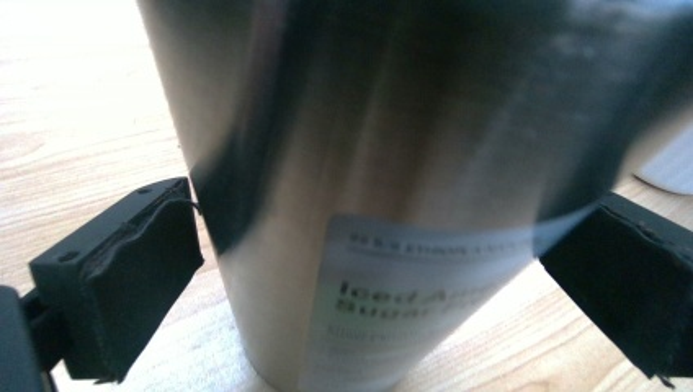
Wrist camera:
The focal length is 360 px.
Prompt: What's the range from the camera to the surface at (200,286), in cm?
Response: Its depth is about 17.2 centimetres.

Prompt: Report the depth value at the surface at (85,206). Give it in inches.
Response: The camera is 7.5 inches from the surface at (85,206).

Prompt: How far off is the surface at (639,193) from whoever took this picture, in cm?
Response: 25.5 centimetres, roughly.

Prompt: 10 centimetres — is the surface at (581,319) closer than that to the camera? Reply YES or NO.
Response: NO

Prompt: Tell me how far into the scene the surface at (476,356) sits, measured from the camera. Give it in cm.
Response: I'd estimate 16.8 centimetres.

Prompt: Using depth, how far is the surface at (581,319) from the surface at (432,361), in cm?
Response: They're about 8.8 centimetres apart.

